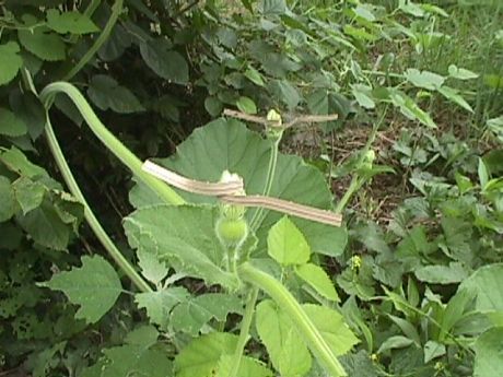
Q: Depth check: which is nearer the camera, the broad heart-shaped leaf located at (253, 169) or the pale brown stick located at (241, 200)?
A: pale brown stick
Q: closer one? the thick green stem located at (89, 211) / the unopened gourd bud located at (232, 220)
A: unopened gourd bud
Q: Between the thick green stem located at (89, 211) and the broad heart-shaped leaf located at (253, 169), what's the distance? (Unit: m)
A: 0.24
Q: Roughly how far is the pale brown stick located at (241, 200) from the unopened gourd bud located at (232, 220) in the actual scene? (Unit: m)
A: 0.05
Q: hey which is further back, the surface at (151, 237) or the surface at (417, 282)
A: surface at (417, 282)
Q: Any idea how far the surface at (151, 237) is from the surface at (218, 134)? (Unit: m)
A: 0.48
